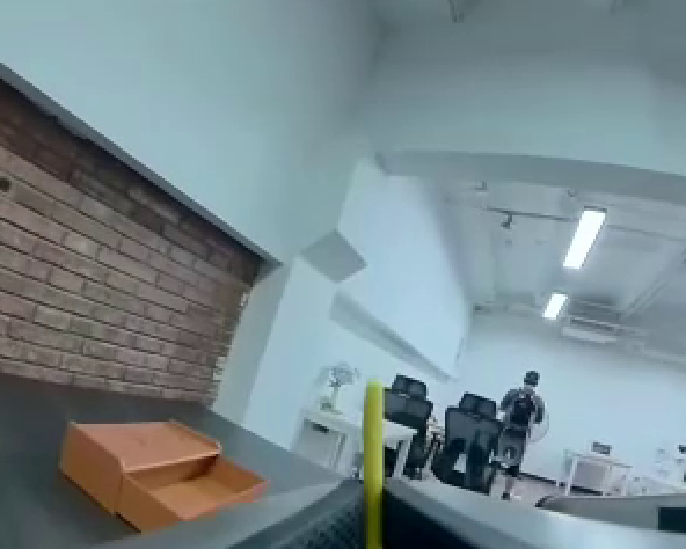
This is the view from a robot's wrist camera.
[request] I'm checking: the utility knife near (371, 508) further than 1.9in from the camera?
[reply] Yes
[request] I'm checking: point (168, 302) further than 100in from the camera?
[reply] No
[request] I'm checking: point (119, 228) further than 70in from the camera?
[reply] No
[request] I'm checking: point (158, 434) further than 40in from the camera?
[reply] No
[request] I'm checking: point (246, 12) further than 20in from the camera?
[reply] Yes
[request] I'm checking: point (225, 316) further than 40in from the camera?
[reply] Yes
